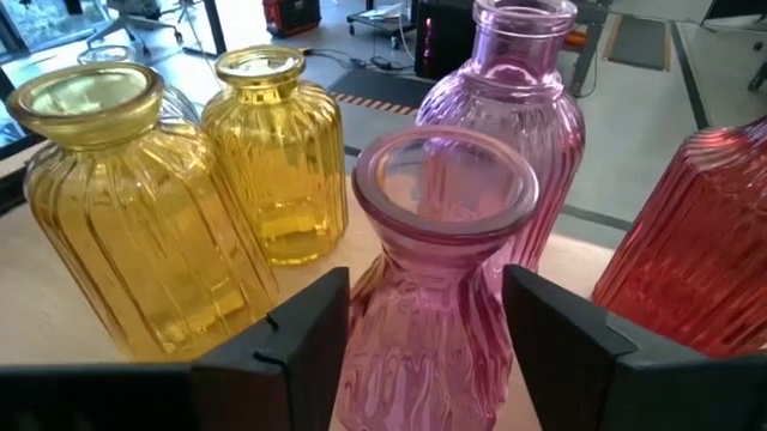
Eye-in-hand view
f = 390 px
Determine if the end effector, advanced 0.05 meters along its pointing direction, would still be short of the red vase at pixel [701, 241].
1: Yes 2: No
2
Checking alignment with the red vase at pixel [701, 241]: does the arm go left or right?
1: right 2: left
1
